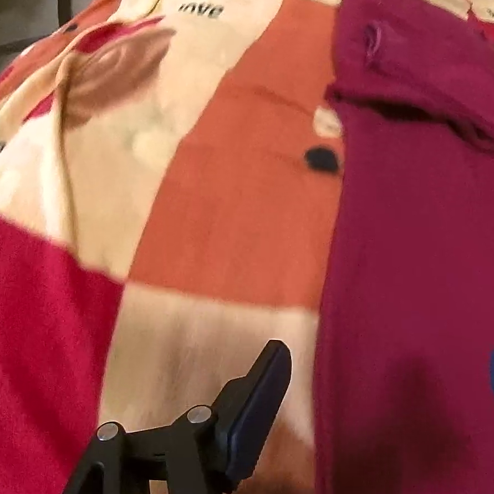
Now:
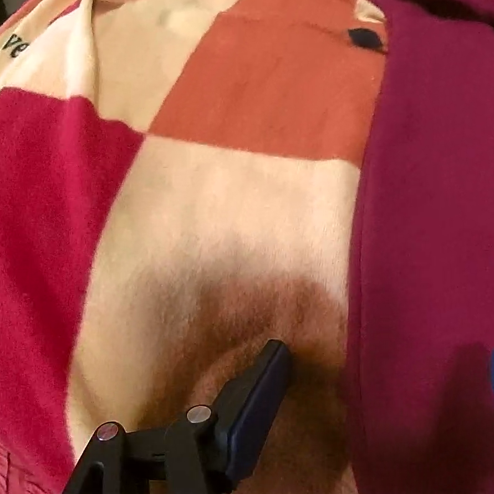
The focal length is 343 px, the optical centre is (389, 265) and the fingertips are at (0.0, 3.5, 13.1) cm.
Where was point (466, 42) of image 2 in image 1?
[421, 149]
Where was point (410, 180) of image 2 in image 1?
[366, 310]
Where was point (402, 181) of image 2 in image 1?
[359, 312]
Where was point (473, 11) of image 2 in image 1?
[430, 114]
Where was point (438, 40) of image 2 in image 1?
[394, 152]
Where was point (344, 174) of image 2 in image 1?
[304, 321]
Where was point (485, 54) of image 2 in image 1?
[441, 160]
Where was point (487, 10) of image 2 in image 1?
[444, 111]
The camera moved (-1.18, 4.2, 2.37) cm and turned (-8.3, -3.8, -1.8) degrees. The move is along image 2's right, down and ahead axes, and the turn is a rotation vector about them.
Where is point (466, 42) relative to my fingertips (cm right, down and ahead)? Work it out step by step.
Match in image 1: (421, 149)
Lens distortion: too large to triangulate
Depth by eye ≈ 19.9 cm
Right of the camera ≈ 5.4 cm
Down from the camera ≈ -15.6 cm
Offset = (right, down, depth) − fingertips = (5.4, -15.6, 19.9) − (0.0, 3.5, 13.1) = (5.4, -19.1, 6.8) cm
Between the fingers? no
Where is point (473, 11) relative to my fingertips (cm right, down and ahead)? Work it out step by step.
Match in image 1: (430, 114)
Lens distortion: too large to triangulate
Depth by eye ≈ 20.5 cm
Right of the camera ≈ 6.5 cm
Down from the camera ≈ -19.6 cm
Offset = (right, down, depth) − fingertips = (6.5, -19.6, 20.5) − (0.0, 3.5, 13.1) = (6.5, -23.1, 7.4) cm
Between the fingers? no
